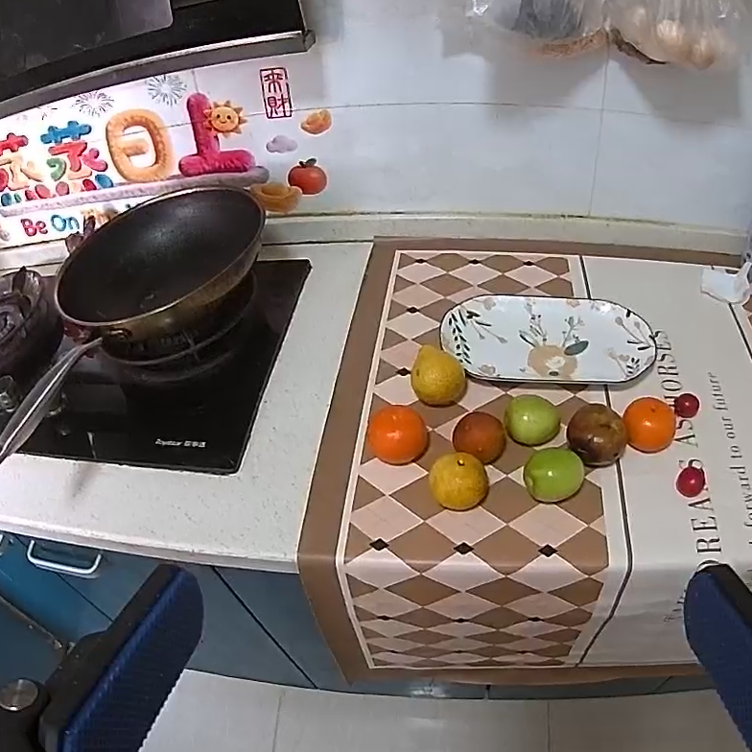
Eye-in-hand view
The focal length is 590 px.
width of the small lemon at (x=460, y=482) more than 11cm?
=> no
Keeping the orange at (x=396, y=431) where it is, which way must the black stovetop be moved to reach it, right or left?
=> right
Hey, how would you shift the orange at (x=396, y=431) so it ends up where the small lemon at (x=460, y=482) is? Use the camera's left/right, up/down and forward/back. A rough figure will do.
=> 7cm to the right, then 5cm down, then 4cm back
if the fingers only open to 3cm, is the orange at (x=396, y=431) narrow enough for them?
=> no
